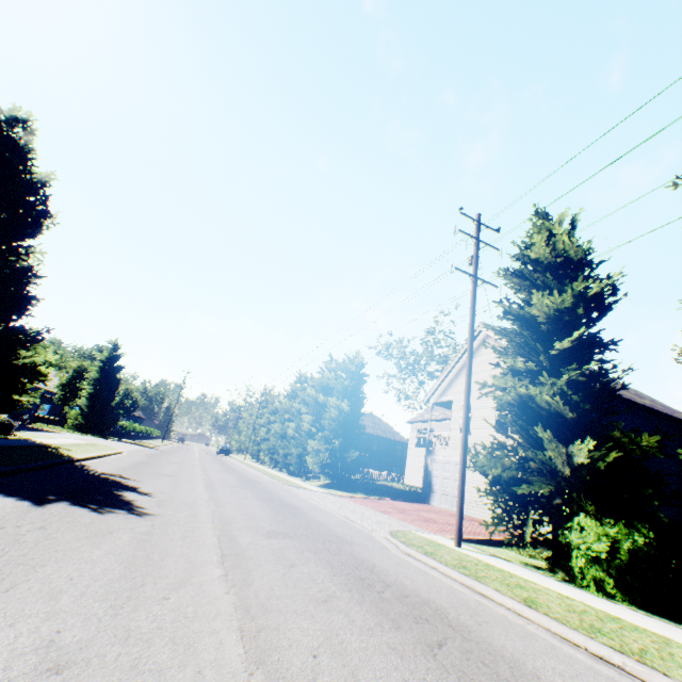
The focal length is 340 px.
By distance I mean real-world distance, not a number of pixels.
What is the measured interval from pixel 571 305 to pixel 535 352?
6.00ft

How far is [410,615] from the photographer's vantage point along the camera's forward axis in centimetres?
421

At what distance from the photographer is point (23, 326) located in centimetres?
1573

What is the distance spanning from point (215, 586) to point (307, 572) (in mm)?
1605

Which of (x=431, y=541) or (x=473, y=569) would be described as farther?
(x=431, y=541)

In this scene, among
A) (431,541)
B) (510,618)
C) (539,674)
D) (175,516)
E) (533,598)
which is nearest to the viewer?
(539,674)

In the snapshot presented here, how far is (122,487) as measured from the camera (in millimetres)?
8805

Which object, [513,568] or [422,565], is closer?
[422,565]

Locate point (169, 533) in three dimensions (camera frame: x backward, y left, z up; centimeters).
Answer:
(-558, 280, -315)

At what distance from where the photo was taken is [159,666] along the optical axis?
2352 millimetres

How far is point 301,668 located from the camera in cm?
266

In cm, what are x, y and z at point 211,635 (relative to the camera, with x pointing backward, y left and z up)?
(-286, 109, -247)

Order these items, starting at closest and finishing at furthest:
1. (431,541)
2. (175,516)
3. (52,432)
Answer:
1. (175,516)
2. (431,541)
3. (52,432)

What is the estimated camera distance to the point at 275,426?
1604 inches

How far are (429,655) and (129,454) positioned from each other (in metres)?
21.4

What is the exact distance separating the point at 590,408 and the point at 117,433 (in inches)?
1783

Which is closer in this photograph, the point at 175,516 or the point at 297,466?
the point at 175,516

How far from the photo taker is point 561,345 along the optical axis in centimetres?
1032

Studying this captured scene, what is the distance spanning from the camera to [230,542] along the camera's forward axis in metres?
5.75

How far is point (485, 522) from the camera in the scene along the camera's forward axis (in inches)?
367

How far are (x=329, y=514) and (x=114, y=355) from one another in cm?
3482

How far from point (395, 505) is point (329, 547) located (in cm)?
1371

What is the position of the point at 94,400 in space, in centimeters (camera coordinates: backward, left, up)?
(-3478, 2516, -603)
